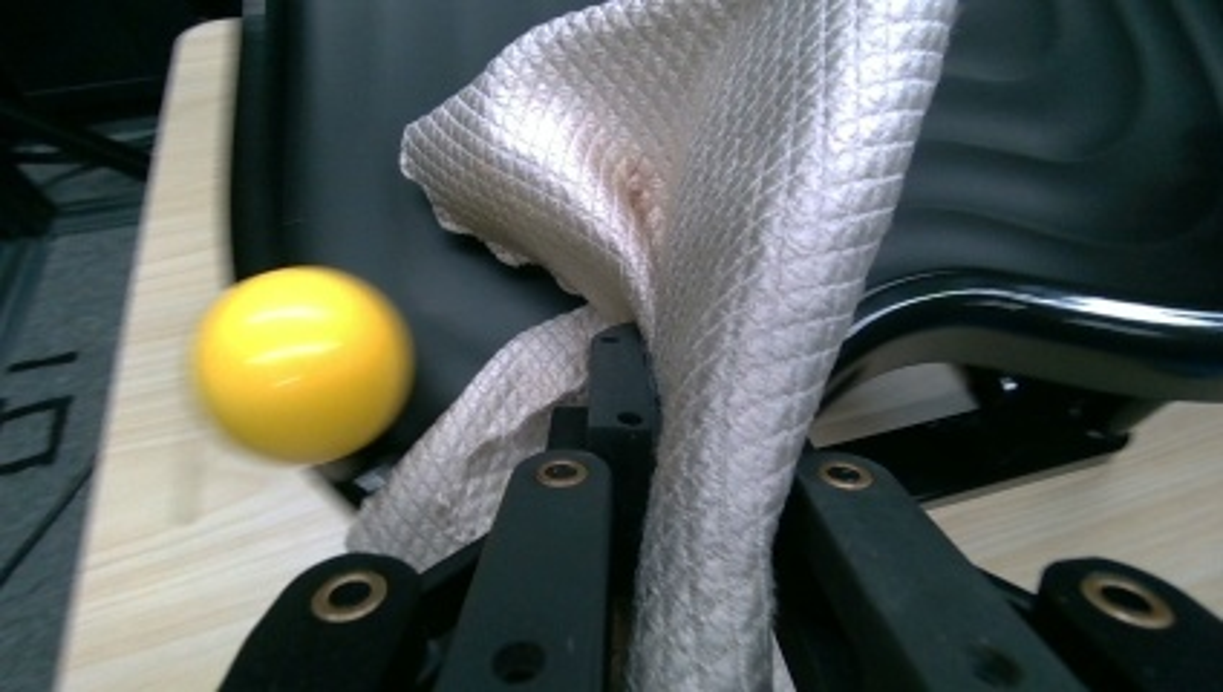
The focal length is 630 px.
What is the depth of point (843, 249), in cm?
7.6
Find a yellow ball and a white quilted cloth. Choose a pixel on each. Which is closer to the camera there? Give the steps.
Yellow ball: pixel (304, 367), depth ~ 9.7 cm
White quilted cloth: pixel (664, 154), depth ~ 11.9 cm
Depths: 9.7 < 11.9
Answer: yellow ball
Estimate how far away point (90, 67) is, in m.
1.251
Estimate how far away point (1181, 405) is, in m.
0.258
